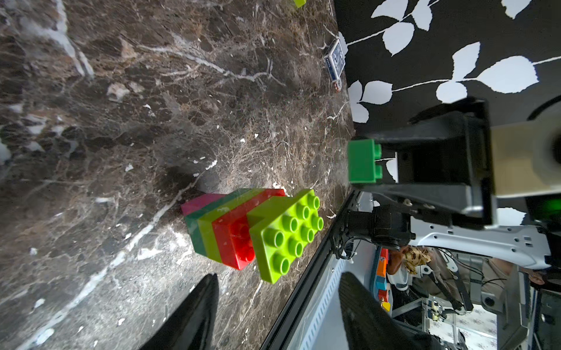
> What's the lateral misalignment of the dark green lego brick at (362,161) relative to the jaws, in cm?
6.8 centimeters to the right
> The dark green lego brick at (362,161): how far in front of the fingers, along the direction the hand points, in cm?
7.7 centimeters
